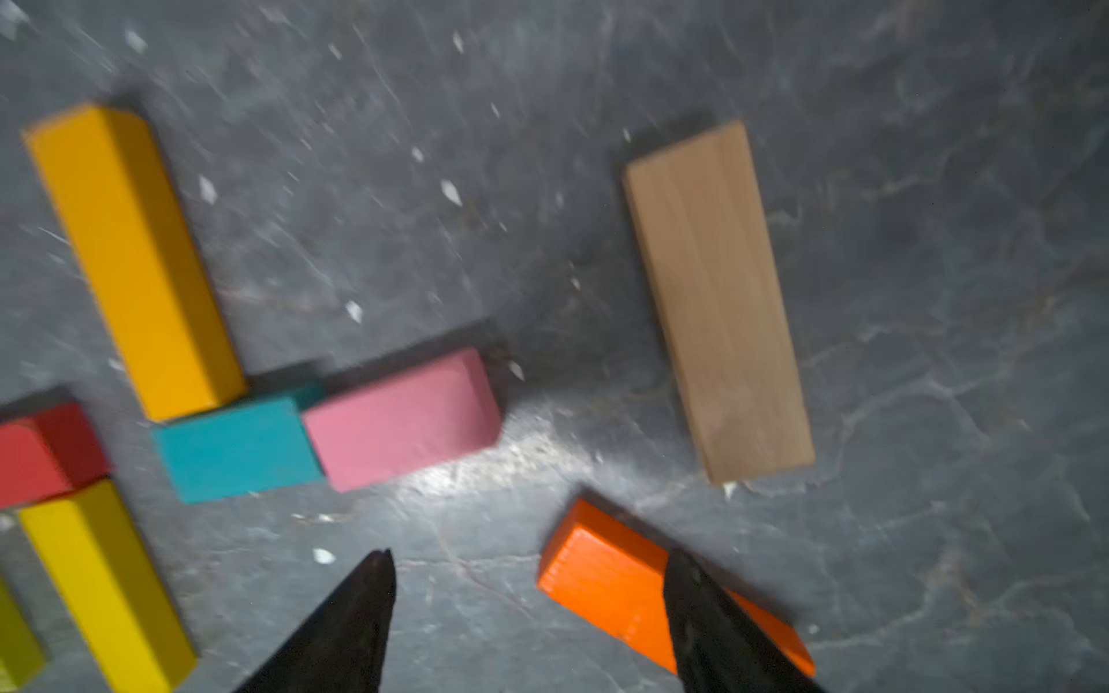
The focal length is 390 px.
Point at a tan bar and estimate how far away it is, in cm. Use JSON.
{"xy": [716, 301], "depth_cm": 10.7}
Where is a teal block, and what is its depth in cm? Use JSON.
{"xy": [238, 450], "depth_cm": 13.6}
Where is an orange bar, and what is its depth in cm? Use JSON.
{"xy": [607, 582], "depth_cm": 13.0}
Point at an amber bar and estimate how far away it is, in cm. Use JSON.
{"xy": [134, 258], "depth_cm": 12.5}
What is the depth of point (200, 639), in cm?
18.0
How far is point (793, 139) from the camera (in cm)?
10.8
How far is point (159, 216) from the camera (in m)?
0.126
